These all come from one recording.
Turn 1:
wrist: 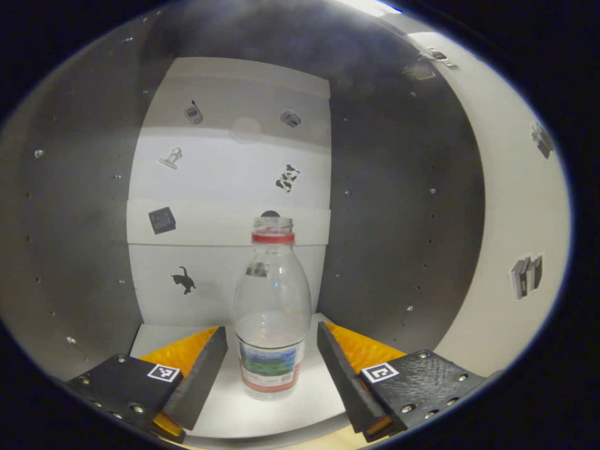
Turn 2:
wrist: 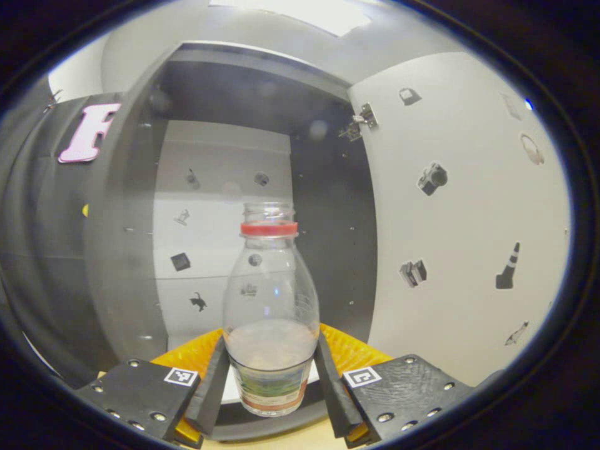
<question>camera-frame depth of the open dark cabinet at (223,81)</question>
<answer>around 254 mm</answer>
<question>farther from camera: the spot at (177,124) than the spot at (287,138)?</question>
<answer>no</answer>
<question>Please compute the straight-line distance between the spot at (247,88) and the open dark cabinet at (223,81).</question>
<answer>around 52 mm</answer>
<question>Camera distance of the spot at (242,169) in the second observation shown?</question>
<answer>around 515 mm</answer>
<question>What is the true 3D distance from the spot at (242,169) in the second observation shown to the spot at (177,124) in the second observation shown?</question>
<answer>around 255 mm</answer>
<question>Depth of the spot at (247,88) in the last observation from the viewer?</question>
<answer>around 292 mm</answer>
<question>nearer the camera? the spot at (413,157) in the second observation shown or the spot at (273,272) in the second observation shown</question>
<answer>the spot at (273,272) in the second observation shown</answer>
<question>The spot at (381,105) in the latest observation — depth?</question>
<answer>around 286 mm</answer>
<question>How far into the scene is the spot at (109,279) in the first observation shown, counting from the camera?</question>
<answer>around 158 mm</answer>
